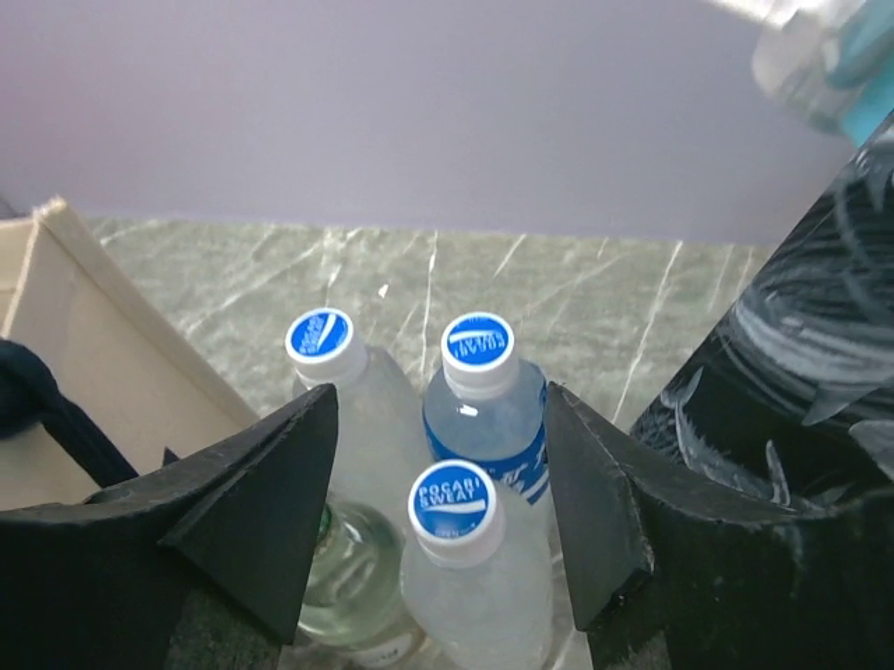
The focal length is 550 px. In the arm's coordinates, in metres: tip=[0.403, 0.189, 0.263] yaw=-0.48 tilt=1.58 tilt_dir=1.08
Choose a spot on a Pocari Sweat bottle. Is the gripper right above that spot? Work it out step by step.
Pocari Sweat bottle: pixel (477, 571)
Going straight down, the gripper lands at: (462, 473)
Gap right in the picture ≈ 0.000 m
Gap up in the picture ≈ -0.022 m
Picture right, in the arm's axes = (cos(yaw), sin(yaw)) = (cos(-0.48), sin(-0.48)) = (0.887, -0.462)
Picture up, in the arm's axes = (-sin(yaw), cos(yaw)) = (0.462, 0.887)
Move = gap right * picture right + gap up * picture up = 0.000 * (0.887, -0.462) + (-0.022) * (0.462, 0.887) = (-0.010, -0.020) m
Goal = tip + move = (0.403, 0.189) + (-0.010, -0.020) = (0.393, 0.169) m
Length of the move = sqrt((-0.010)^2 + (-0.020)^2) = 0.022 m
Lined up (within 0.02 m)? 0.022 >= 0.02, so no
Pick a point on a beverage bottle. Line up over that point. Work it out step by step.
Beverage bottle: pixel (485, 397)
Going straight down, the gripper lands at: (462, 473)
Gap right in the picture ≈ 0.006 m
Gap up in the picture ≈ 0.042 m
Picture right, in the arm's axes = (cos(yaw), sin(yaw)) = (cos(-0.48), sin(-0.48)) = (0.887, -0.462)
Picture up, in the arm's axes = (-sin(yaw), cos(yaw)) = (0.462, 0.887)
Move = gap right * picture right + gap up * picture up = 0.006 * (0.887, -0.462) + 0.042 * (0.462, 0.887) = (0.025, 0.034) m
Goal = tip + move = (0.403, 0.189) + (0.025, 0.034) = (0.428, 0.223) m
Length of the move = sqrt(0.025^2 + 0.034^2) = 0.042 m
Lined up before moving (within 0.02 m)? 0.042 >= 0.02, so no
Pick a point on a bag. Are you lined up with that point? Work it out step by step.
Bag: pixel (119, 362)
Going straight down, the gripper lands at: (462, 473)
Gap right in the picture ≈ -0.146 m
Gap up in the picture ≈ 0.058 m
Picture right, in the arm's axes = (cos(yaw), sin(yaw)) = (cos(-0.48), sin(-0.48)) = (0.887, -0.462)
Picture up, in the arm's axes = (-sin(yaw), cos(yaw)) = (0.462, 0.887)
Move = gap right * picture right + gap up * picture up = -0.146 * (0.887, -0.462) + 0.058 * (0.462, 0.887) = (-0.103, 0.119) m
Goal = tip + move = (0.403, 0.189) + (-0.103, 0.119) = (0.300, 0.308) m
Length of the move = sqrt((-0.103)^2 + 0.119^2) = 0.157 m
Lined up (within 0.02 m)? 0.157 >= 0.02, so no
